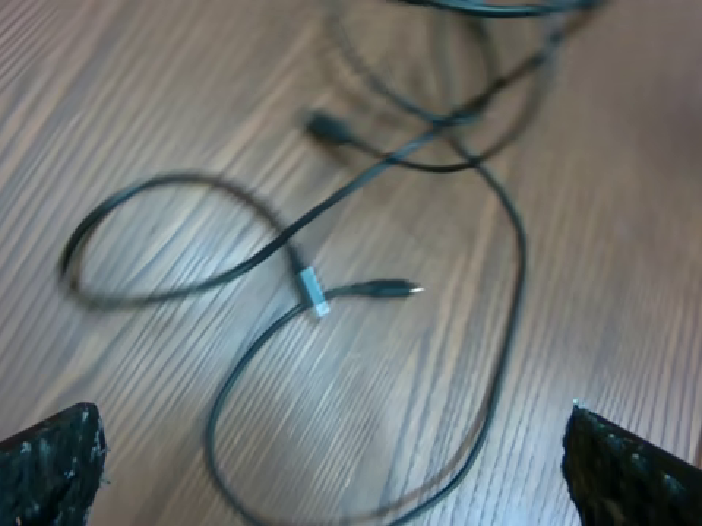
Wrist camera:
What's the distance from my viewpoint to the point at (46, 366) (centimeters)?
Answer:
Around 24.1 cm.
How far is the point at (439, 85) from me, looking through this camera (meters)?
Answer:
Somewhere near 0.334 m.
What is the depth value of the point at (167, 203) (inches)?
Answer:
Its depth is about 10.8 in.
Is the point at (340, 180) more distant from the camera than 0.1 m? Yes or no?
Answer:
Yes
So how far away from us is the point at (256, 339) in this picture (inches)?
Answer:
Somewhere near 10.5 in.
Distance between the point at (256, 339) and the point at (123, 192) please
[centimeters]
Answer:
Around 11.5 cm.
